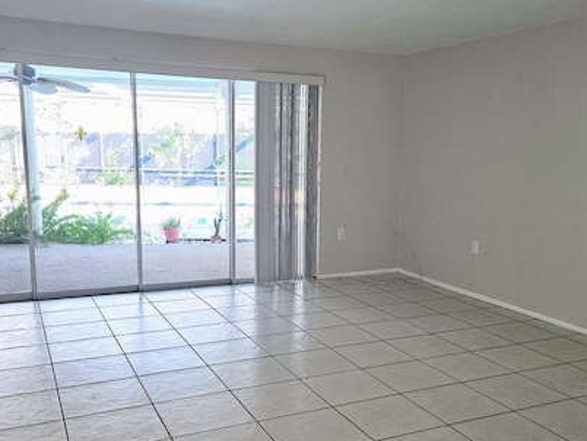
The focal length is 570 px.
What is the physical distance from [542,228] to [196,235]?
4763 millimetres

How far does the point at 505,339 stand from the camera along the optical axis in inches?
156

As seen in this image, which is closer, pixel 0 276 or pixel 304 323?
pixel 304 323

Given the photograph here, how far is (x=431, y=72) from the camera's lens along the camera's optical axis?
561cm

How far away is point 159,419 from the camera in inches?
108

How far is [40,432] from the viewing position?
261 centimetres

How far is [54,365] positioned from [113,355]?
1.11ft

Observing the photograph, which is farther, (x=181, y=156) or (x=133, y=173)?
(x=181, y=156)

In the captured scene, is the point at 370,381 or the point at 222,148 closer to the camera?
the point at 370,381

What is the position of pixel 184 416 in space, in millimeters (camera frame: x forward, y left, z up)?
(2768, 530, -961)

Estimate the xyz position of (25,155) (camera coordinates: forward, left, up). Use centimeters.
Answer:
(479, 216, 52)

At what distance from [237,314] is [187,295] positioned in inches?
31.3

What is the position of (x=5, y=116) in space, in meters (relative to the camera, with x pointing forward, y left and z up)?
(5.59, 2.69, 0.97)

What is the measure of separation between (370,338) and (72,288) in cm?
301

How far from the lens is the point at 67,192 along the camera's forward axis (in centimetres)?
672

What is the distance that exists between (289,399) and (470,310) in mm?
2341

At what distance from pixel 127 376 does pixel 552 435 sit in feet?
7.49

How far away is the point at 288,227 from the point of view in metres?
5.73

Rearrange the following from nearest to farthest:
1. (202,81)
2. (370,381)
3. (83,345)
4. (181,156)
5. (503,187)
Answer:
(370,381), (83,345), (503,187), (202,81), (181,156)

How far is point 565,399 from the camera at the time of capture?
9.69 feet

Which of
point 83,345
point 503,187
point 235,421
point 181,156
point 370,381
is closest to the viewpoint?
point 235,421

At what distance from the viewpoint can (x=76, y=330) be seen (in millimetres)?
4120

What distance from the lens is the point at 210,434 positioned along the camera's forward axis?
2.59 m
